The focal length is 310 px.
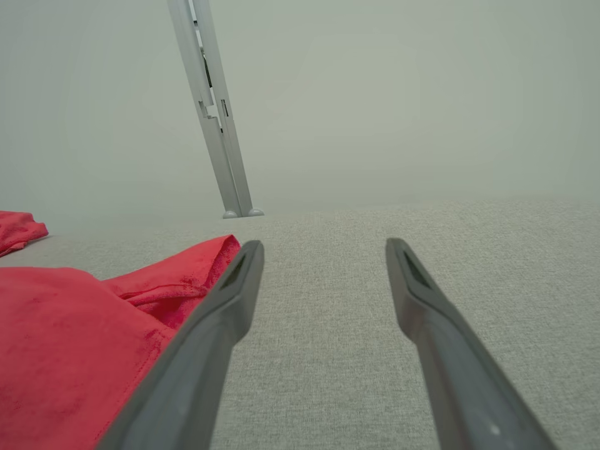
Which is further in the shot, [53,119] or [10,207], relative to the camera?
[10,207]

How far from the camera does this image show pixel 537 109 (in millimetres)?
624

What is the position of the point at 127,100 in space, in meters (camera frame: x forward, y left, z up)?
(0.685, 0.378, 0.275)

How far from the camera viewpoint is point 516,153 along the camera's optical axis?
672 mm

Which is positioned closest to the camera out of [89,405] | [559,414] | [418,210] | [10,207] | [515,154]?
[559,414]

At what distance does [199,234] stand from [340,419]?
30.4 centimetres

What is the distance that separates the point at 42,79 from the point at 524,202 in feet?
3.14

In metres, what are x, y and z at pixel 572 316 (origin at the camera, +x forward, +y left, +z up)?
(0.225, -0.211, -0.071)

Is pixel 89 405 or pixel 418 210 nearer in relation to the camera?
pixel 89 405

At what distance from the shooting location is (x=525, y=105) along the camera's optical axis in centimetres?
62.3

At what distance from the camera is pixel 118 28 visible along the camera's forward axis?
2.025 feet

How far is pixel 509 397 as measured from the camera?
2.15 inches

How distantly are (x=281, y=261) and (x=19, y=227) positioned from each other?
44.4cm

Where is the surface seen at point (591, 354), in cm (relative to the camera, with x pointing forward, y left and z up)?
(19.5, -19.8, -8.8)

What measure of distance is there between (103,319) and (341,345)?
0.18 meters

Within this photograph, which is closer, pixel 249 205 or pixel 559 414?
pixel 559 414

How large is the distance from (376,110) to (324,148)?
0.14 meters

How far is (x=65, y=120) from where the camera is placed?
0.72 meters

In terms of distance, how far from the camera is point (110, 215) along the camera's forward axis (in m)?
0.83

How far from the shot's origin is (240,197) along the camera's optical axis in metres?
0.78

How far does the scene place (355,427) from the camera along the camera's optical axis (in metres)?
0.18

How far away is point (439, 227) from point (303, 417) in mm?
265

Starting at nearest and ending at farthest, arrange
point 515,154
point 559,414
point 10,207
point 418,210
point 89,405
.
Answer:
1. point 559,414
2. point 89,405
3. point 418,210
4. point 515,154
5. point 10,207
